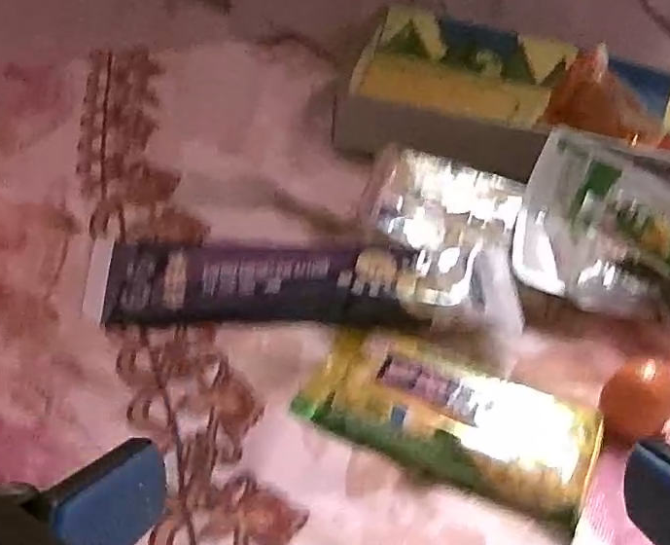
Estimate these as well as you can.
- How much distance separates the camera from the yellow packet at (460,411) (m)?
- 0.257 m, roughly.
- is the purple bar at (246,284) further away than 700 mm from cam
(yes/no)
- no
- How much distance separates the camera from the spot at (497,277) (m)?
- Its depth is about 0.304 m.
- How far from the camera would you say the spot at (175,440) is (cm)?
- About 22.8 cm from the camera.
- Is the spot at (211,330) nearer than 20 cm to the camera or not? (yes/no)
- no
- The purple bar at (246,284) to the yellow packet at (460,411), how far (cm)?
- They're about 9.7 cm apart.
